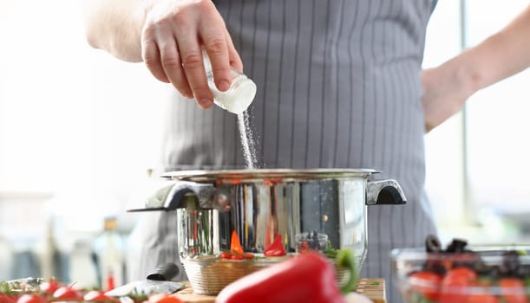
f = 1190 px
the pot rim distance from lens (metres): 1.24
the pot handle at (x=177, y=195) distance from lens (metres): 1.23
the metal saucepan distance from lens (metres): 1.24
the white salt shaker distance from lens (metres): 1.38
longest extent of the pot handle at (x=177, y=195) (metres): 0.09
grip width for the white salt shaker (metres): 0.05
